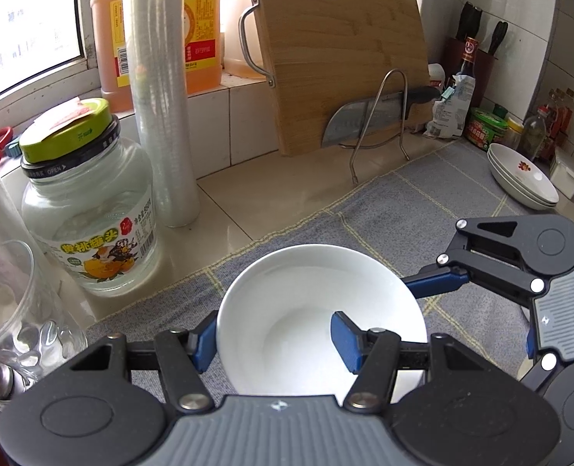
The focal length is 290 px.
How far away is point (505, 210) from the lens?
370 millimetres

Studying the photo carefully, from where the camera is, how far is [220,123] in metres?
0.314

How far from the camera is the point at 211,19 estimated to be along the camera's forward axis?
23.1cm

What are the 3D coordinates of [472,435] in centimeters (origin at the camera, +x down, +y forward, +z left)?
(4.2, 4.0, -4.0)

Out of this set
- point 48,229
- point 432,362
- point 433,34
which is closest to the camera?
point 432,362

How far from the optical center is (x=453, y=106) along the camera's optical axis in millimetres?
485

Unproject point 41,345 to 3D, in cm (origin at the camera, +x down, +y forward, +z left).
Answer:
(6.6, 11.7, 14.9)

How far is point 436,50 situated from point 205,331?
729 mm

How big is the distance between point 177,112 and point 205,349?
0.191m

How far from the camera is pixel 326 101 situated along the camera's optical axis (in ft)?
0.947

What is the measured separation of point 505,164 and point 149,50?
0.628 m

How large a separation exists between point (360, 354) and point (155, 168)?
0.219m

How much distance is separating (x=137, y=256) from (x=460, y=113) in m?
0.633

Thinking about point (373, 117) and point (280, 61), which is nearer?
point (280, 61)

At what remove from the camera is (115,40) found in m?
0.189

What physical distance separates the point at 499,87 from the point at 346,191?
621 mm

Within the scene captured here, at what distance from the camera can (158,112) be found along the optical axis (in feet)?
0.645

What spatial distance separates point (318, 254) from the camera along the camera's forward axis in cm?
16.5

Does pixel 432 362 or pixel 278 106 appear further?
pixel 278 106

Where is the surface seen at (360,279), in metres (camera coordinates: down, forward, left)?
(0.027, 0.164, -0.043)

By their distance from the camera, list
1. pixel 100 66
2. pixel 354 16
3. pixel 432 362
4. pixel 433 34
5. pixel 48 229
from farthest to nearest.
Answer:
pixel 433 34
pixel 354 16
pixel 100 66
pixel 48 229
pixel 432 362

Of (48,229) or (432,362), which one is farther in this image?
(48,229)

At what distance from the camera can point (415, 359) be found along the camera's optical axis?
0.285 ft
